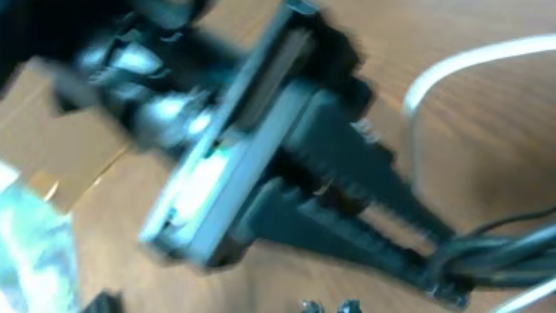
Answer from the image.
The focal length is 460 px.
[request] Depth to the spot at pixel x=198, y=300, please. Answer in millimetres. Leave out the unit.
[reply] 487
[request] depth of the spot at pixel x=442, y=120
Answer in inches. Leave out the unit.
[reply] 17.0
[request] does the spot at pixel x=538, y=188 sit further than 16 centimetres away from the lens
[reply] yes
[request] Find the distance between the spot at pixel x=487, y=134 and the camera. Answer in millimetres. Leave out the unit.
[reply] 388
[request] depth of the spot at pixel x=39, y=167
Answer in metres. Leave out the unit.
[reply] 0.853
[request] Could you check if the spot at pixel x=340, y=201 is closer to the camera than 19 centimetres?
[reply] yes
